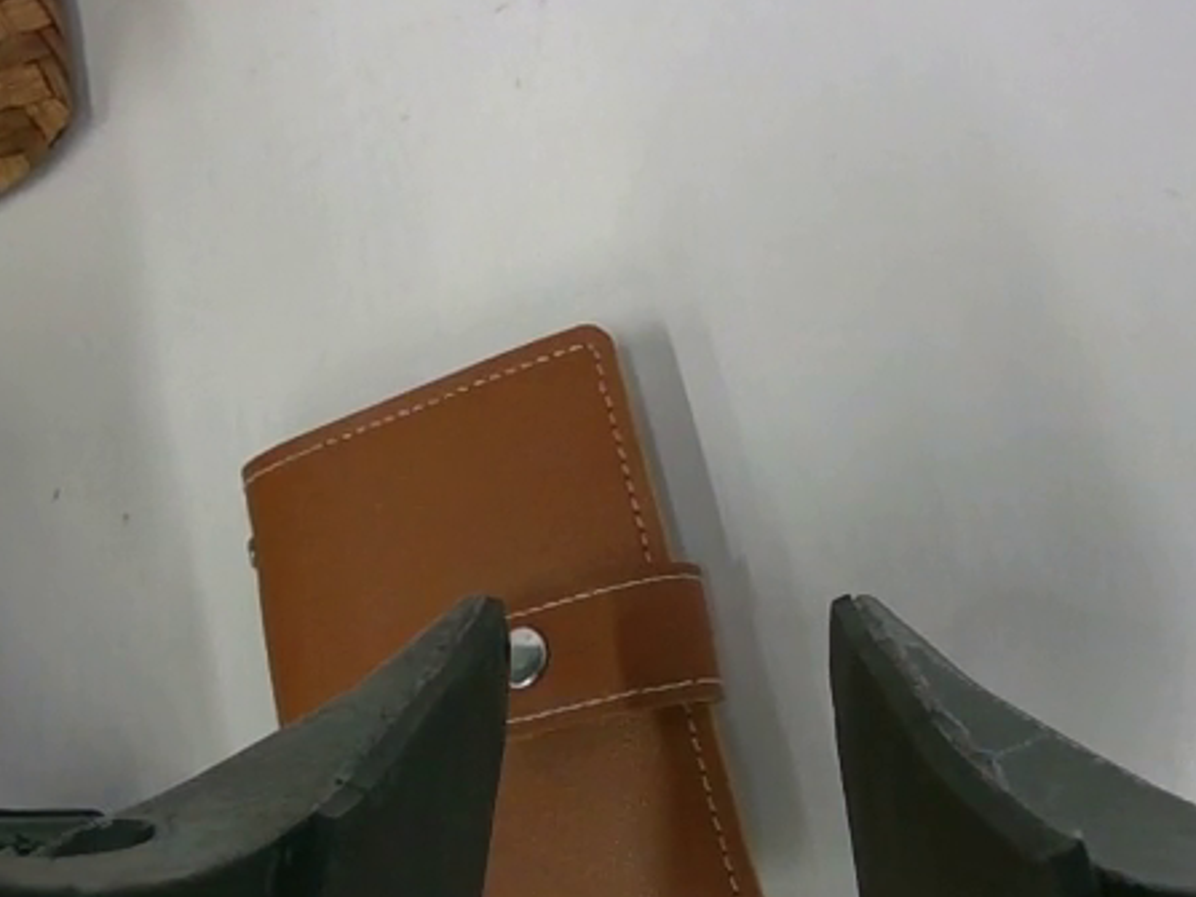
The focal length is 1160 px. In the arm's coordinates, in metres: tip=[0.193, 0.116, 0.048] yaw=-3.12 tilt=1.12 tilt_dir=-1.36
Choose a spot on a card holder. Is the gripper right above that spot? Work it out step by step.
Card holder: pixel (456, 483)
Going straight down, the gripper lands at: (755, 635)
Offset right in the picture: about -0.045 m
Offset up in the picture: about 0.025 m
Picture right, in the arm's axes = (cos(yaw), sin(yaw)) = (cos(-3.12), sin(-3.12)) = (-1.000, -0.022)
Picture up, in the arm's axes = (-sin(yaw), cos(yaw)) = (0.022, -1.000)
Move = offset right * picture right + offset up * picture up = -0.045 * (-1.000, -0.022) + 0.025 * (0.022, -1.000) = (0.046, -0.024) m
Target = tip + move = (0.193, 0.116) + (0.046, -0.024) = (0.239, 0.092) m
Distance to move = sqrt(0.046^2 + (-0.024)^2) = 0.052 m
Lined up (within 0.02 m)? 0.052 >= 0.02, so no
